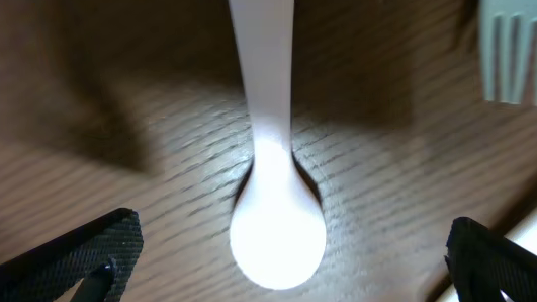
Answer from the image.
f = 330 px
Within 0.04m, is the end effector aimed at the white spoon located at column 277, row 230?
yep
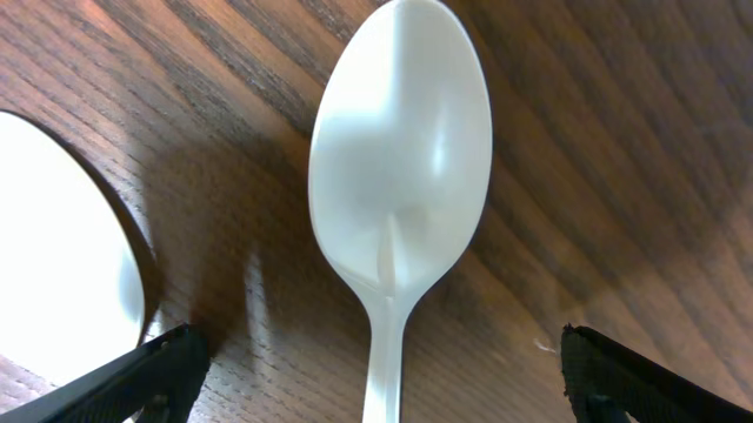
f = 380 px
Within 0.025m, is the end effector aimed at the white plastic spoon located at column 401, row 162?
nope
